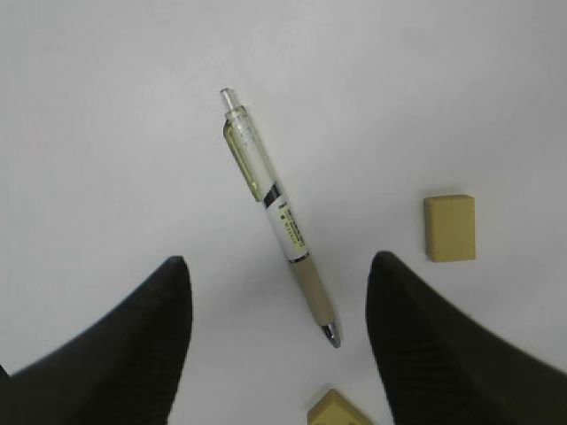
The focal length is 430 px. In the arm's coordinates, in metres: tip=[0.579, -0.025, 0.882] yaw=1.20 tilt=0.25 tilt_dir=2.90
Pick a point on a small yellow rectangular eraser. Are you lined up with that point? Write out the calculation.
Small yellow rectangular eraser: at (449, 214)
Spot straight below the gripper: (284, 213)
Gap right in the image ≈ 0.079 m
Gap up in the image ≈ 0.000 m
Image right, in the arm's axes = (cos(yaw), sin(yaw)) = (cos(1.20), sin(1.20)) = (0.362, 0.932)
Image up, in the arm's axes = (-sin(yaw), cos(yaw)) = (-0.932, 0.362)
Move = gap right × image right + gap up × image up = 0.079 × (0.362, 0.932) + 0.000 × (-0.932, 0.362) = (0.029, 0.074) m
Goal = tip + move = (0.579, -0.025) + (0.029, 0.074) = (0.608, 0.049) m
Length of the move = √(0.029² + 0.074²) = 0.079 m
Lined up (within 0.02 m)? 0.079 ≥ 0.02, so no
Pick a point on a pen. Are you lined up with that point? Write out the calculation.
Pen: at (241, 135)
Spot straight below the gripper: (284, 213)
Gap right in the image ≈ -0.021 m
Gap up in the image ≈ 0.038 m
Image right, in the arm's axes = (cos(yaw), sin(yaw)) = (cos(1.20), sin(1.20)) = (0.362, 0.932)
Image up, in the arm's axes = (-sin(yaw), cos(yaw)) = (-0.932, 0.362)
Move = gap right × image right + gap up × image up = -0.021 × (0.362, 0.932) + 0.038 × (-0.932, 0.362) = (-0.043, -0.006) m
Goal = tip + move = (0.579, -0.025) + (-0.043, -0.006) = (0.536, -0.031) m
Length of the move = √((-0.043)² + (-0.006)²) = 0.043 m
Lined up (within 0.02 m)? 0.043 ≥ 0.02, so no
